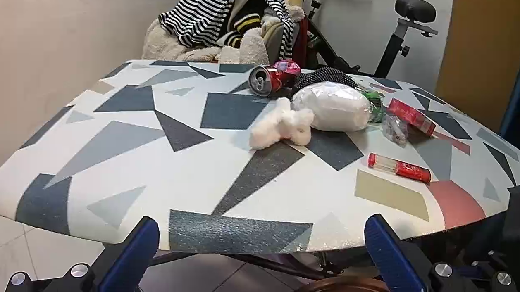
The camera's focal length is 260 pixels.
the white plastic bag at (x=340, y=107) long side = 10.5 cm.
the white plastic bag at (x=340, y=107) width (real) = 6.4 cm.
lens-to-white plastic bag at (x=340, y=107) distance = 30.3 cm.
